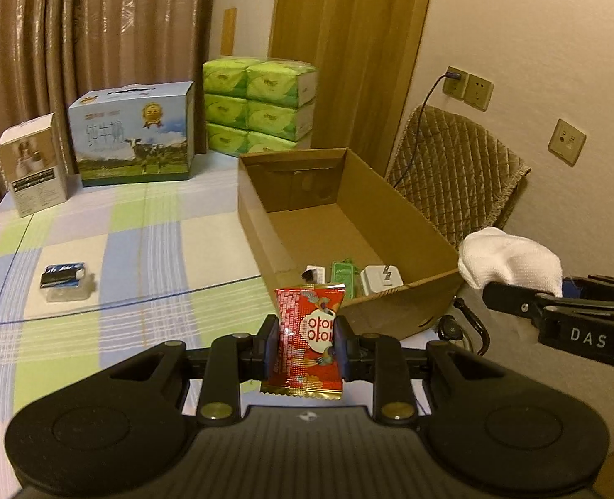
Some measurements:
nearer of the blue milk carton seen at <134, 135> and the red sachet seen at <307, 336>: the red sachet
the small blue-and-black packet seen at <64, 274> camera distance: 35.1 centimetres
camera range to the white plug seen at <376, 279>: 44.6 centimetres
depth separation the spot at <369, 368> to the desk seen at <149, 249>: 37.5 centimetres
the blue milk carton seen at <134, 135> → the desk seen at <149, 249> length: 26.2 centimetres
